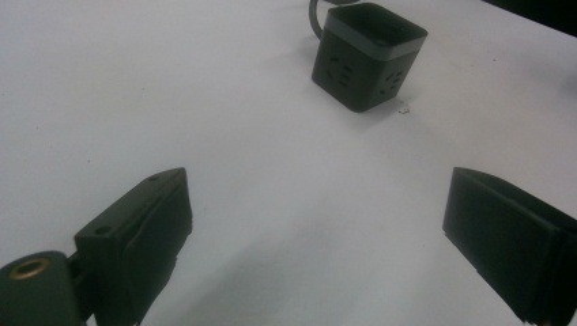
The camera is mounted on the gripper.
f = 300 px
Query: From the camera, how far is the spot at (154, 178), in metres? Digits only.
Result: 0.084
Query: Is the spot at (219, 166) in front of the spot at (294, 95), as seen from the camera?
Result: Yes
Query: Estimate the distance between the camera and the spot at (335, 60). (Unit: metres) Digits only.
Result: 0.222
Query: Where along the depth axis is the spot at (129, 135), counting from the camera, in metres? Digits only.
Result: 0.176
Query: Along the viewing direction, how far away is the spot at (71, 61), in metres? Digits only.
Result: 0.213
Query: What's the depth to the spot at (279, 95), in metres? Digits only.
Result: 0.229
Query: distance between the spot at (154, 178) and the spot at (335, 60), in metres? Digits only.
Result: 0.176
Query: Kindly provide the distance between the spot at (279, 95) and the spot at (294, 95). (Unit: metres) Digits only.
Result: 0.012
